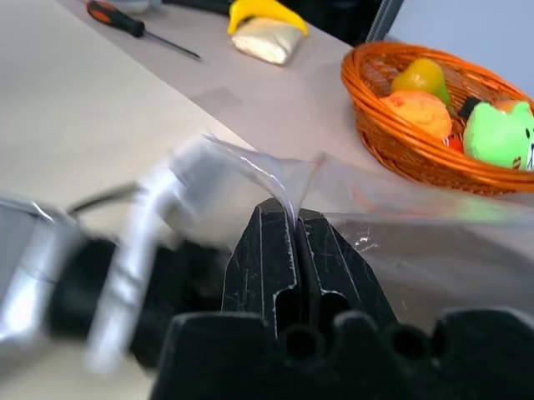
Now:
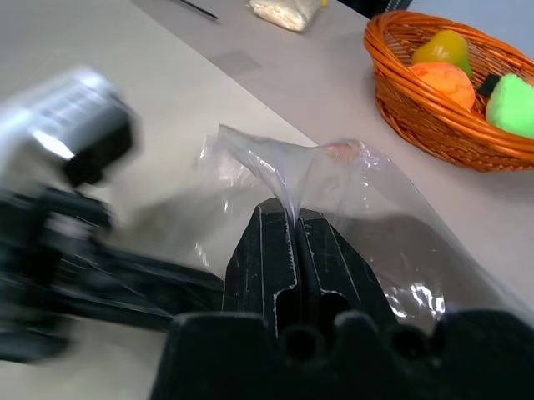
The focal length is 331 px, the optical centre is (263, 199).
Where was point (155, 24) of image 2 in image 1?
[139, 67]
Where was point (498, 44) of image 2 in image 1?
[474, 68]
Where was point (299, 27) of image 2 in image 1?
[281, 60]
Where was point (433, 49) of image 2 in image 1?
[410, 77]
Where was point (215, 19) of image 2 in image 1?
[198, 58]
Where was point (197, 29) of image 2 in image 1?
[180, 69]
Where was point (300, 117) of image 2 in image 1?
[281, 152]
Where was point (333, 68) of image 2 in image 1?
[314, 99]
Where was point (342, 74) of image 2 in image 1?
[323, 105]
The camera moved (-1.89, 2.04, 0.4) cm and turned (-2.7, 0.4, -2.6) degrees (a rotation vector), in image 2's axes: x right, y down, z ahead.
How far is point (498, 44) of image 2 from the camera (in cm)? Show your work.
Match in image 1: (474, 68)
Lens distortion: small
With the camera's turn undone = (474, 68) rotated by (2.7, -0.4, 2.6) degrees = (481, 60)
Shift in x = 481 - 498 = -17 px
Pixels from centre = 481 - 263 = 218 px
Depth = (focal length × move right - pixels from centre × move ahead) / shift = (331 × (-1.89) - 218 × 0.4) / (-17) = (-625.59 - 87.2) / (-17) = -712.79 / (-17) = 41.9 cm
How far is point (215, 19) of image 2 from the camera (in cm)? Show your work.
Match in image 1: (198, 58)
Lens distortion: small
With the camera's turn undone = (198, 58) rotated by (2.7, -0.4, 2.6) degrees = (201, 36)
Shift in y = 36 - 19 = 17 px
Pixels from centre = 36 - 199 = -163 px
Depth = (focal length × move down - pixels from centre × move ahead) / shift = (331 × 2.04 - (-163) × 0.4) / 17 = (675.24 - (-65.2)) / 17 = 740.44 / 17 = 43.6 cm
